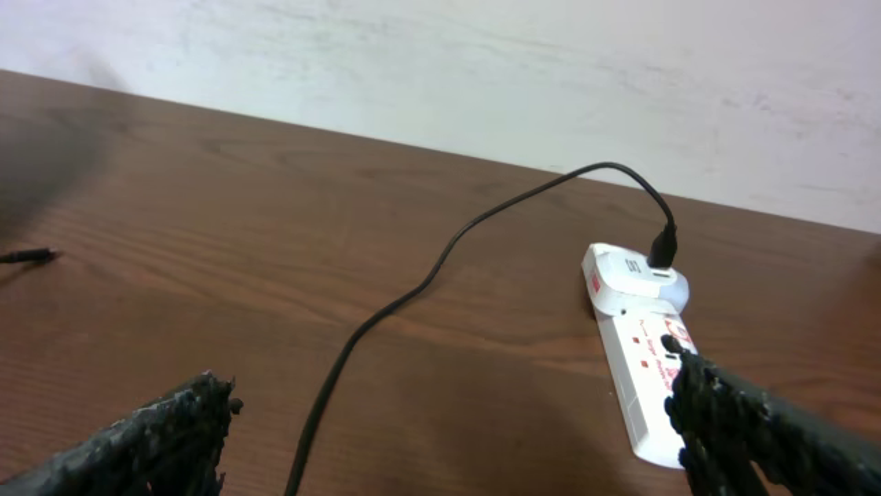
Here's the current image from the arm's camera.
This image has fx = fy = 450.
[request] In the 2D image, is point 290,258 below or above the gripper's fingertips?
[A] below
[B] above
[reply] B
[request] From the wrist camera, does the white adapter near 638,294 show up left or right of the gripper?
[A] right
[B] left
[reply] A
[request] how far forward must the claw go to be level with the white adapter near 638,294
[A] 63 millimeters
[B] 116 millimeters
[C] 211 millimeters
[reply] C
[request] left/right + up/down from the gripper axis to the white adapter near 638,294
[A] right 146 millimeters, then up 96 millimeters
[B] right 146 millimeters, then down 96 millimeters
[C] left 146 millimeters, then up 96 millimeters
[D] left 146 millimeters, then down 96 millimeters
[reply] B
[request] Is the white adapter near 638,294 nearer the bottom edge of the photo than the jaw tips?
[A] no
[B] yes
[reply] A
